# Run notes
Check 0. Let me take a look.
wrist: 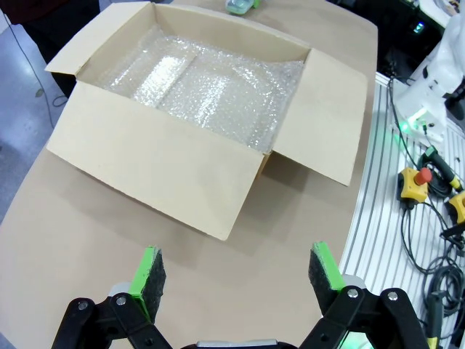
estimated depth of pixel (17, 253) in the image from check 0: 34.8 cm.
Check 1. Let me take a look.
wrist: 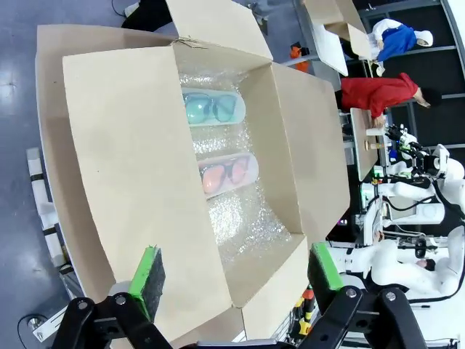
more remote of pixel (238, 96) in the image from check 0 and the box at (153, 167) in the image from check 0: Pixel (238, 96) in the image from check 0.
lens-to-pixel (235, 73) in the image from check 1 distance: 49.9 cm.
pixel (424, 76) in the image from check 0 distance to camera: 59.3 cm.
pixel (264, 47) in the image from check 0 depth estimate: 48.3 cm.
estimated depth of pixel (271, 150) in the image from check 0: 34.6 cm.
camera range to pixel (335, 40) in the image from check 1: 139.6 cm.
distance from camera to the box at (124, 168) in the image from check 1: 24.8 cm.
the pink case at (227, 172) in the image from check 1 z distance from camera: 49.8 cm.
